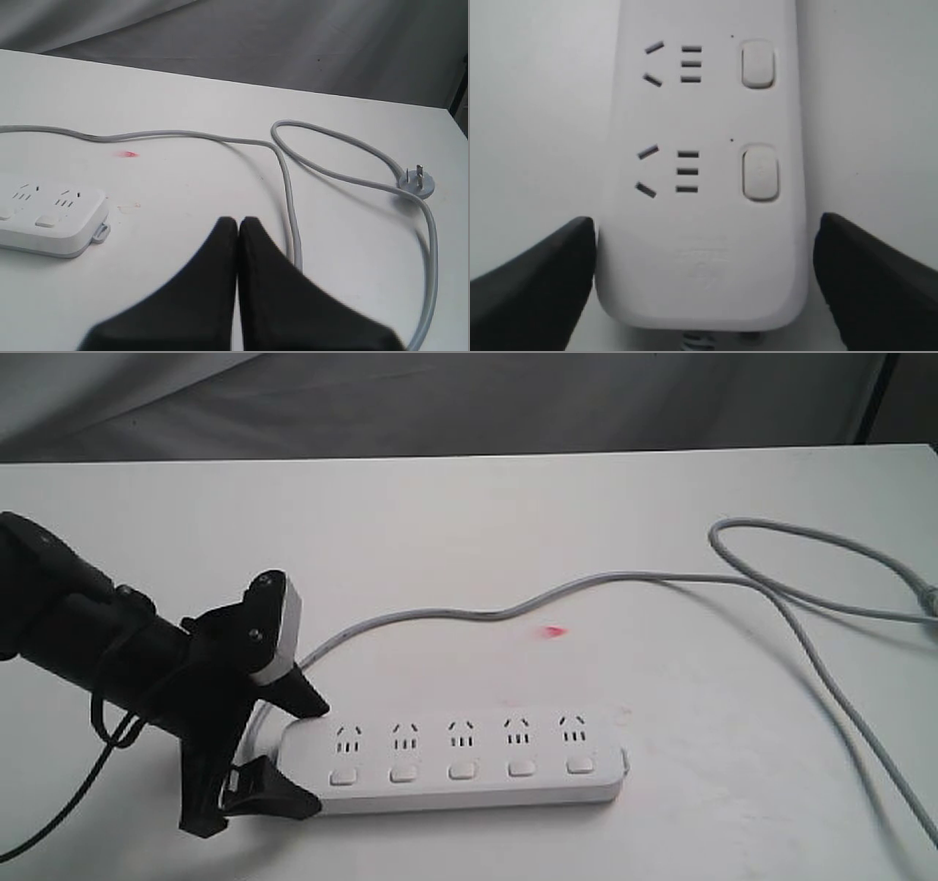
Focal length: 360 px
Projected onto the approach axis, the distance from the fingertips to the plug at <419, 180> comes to 0.28 m.
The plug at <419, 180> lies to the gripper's right.
